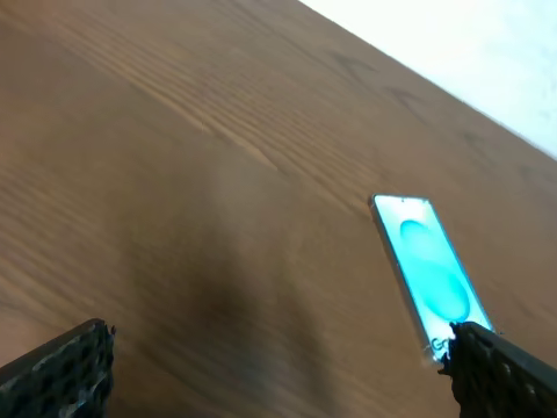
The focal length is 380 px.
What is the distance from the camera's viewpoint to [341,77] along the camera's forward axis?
45.9cm

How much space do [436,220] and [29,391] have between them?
1.110 feet

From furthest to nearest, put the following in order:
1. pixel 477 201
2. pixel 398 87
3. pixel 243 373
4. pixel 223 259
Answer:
pixel 398 87
pixel 477 201
pixel 223 259
pixel 243 373

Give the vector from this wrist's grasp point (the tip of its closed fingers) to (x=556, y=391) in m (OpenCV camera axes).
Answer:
(0.045, -0.004, -0.035)

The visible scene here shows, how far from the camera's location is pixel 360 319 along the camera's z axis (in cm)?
26.0

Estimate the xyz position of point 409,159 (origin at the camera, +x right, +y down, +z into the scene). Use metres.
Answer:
(0.142, -0.054, 0.408)

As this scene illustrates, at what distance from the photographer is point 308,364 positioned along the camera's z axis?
0.23 metres

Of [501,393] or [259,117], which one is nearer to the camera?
[501,393]

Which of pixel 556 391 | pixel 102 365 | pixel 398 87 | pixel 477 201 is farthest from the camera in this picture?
pixel 398 87

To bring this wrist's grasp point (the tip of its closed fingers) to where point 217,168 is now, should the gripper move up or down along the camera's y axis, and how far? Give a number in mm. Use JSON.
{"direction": "up", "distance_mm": 65}

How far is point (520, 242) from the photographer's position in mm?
400

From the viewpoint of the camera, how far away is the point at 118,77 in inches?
12.00

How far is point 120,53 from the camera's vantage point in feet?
1.06

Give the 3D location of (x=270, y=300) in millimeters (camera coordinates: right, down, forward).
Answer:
(-5, 58, 241)

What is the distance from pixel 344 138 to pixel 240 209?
0.16 m

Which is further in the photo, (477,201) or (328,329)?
(477,201)

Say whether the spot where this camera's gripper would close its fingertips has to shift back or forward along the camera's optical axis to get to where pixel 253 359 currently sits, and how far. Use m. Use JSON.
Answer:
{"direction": "forward", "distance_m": 0.119}

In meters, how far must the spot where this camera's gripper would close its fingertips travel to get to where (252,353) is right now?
0.13

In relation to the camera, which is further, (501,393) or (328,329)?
(328,329)

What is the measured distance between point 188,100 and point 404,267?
226mm

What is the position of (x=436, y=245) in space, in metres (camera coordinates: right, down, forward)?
(0.137, 0.032, 0.325)

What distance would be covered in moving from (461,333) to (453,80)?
564 millimetres

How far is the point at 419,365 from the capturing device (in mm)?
256

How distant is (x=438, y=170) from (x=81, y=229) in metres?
0.36

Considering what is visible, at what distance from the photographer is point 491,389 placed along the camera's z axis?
7.6cm

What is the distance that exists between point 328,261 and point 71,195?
17.7cm

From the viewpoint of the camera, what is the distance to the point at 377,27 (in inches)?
21.35
